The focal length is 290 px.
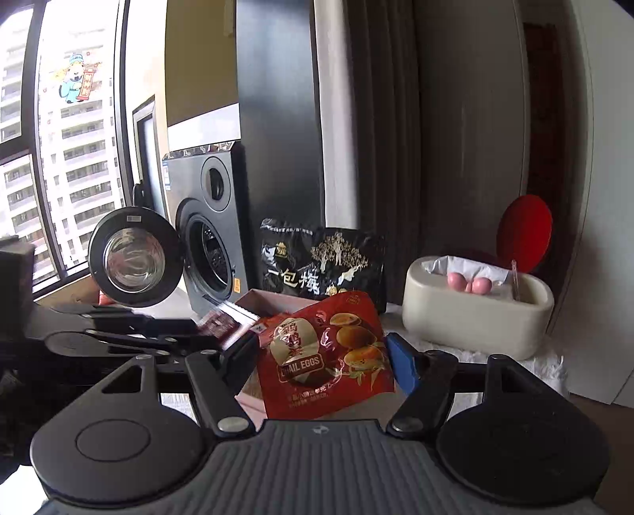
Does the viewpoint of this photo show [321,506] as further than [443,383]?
No

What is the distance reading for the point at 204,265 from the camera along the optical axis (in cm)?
128.2

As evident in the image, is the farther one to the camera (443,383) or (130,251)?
(130,251)

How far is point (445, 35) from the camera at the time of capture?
1.775 feet

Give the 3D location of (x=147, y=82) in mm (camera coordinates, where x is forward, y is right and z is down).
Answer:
(1143, -922, -988)

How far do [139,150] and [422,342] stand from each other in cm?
182.8

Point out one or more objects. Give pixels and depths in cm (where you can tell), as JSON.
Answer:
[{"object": "black snack bag", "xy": [321, 262], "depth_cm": 49.5}, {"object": "grey washing machine", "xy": [206, 238]}, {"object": "pink box", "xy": [277, 299], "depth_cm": 46.2}, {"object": "beige container", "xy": [476, 313], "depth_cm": 36.8}, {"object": "raised red lid", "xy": [523, 234], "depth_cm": 57.2}]

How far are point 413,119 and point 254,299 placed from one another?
57.6 centimetres

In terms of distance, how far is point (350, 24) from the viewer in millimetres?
398

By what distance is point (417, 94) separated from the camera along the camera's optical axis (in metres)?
0.648

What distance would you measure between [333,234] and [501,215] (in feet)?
1.685

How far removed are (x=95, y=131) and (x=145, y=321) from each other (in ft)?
6.540

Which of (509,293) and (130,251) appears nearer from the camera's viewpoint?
(509,293)

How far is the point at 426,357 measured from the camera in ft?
0.324

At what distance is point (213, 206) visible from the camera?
94.8cm

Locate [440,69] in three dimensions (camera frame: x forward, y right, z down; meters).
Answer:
(0.596, 0.314, -0.521)

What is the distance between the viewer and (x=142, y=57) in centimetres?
111.4

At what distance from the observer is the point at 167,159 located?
107.6 centimetres
